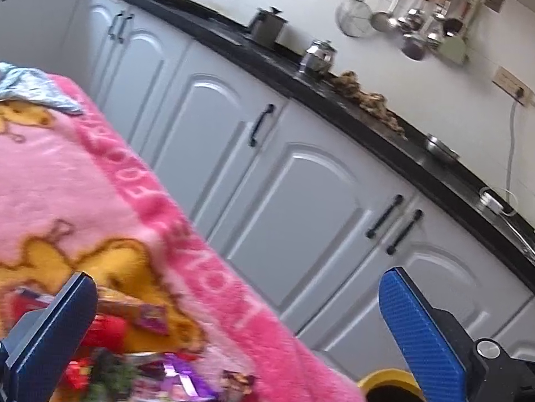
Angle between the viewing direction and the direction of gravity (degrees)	65 degrees
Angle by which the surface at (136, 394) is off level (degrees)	12 degrees
